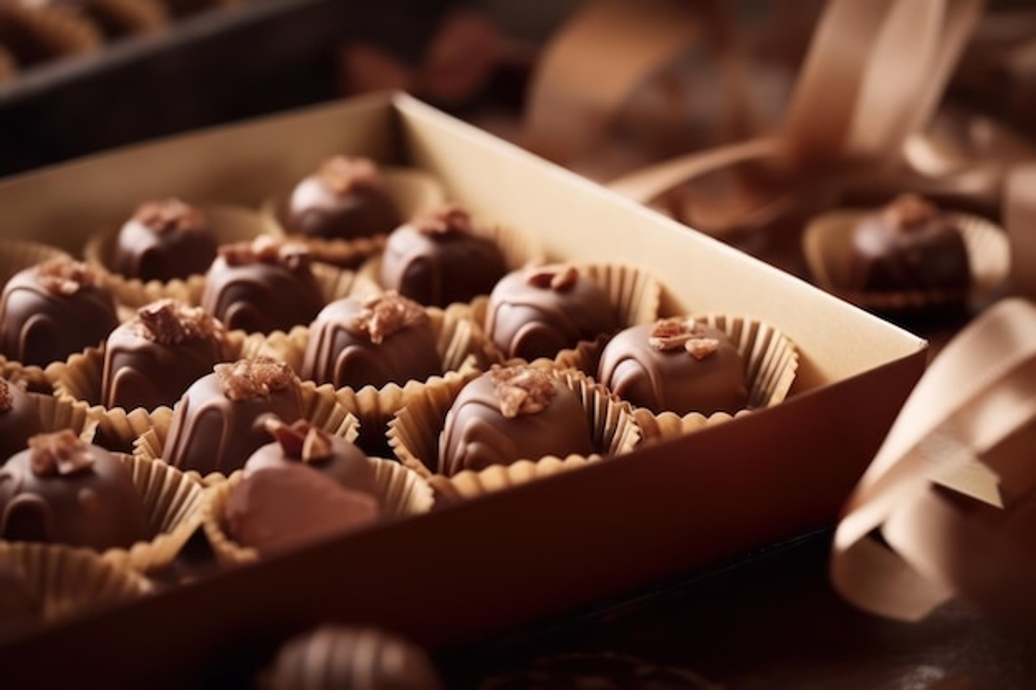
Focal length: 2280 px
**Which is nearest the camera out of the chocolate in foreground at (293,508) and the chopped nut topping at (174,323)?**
The chocolate in foreground.

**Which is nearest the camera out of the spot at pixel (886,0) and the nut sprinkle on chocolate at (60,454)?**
The nut sprinkle on chocolate at (60,454).

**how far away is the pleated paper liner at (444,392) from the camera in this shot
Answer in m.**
0.456 m.

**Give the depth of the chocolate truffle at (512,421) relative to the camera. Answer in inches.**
16.8 in.

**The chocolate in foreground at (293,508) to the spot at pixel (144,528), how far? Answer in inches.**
1.2 in.

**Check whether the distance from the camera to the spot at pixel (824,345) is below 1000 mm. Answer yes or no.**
Yes.

